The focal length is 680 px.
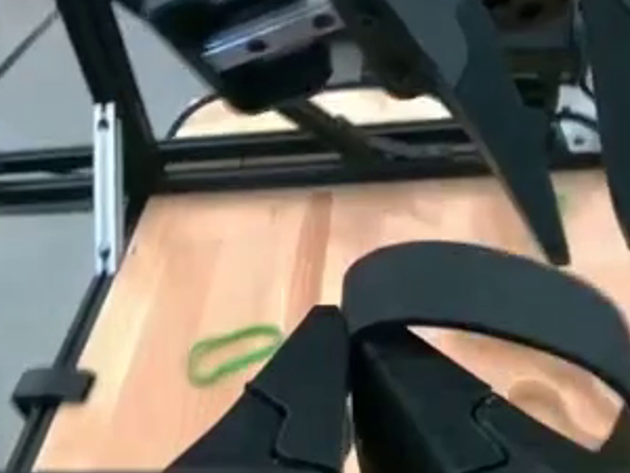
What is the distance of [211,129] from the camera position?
28.73 inches

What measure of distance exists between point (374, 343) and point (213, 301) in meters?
0.47

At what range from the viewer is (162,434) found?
45.7cm

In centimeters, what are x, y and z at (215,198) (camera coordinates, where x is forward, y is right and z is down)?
(65.8, -9.8, -3.7)

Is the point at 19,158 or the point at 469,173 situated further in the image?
the point at 19,158

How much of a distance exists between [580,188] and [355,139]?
19.8cm

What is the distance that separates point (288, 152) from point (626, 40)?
0.55 m

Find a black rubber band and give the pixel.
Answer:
(505, 307)

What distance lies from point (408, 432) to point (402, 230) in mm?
517

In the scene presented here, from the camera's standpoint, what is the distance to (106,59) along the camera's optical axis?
1.871 ft

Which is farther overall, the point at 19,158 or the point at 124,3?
the point at 19,158

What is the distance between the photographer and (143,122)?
627 millimetres

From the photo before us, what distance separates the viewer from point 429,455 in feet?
0.22

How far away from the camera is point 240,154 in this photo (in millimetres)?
680

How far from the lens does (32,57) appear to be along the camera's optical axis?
10.046ft

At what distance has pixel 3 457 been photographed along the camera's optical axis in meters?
0.46

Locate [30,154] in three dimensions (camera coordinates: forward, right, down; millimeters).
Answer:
(716, -309, -89)

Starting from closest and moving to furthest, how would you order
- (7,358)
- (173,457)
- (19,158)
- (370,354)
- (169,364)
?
1. (370,354)
2. (173,457)
3. (169,364)
4. (19,158)
5. (7,358)
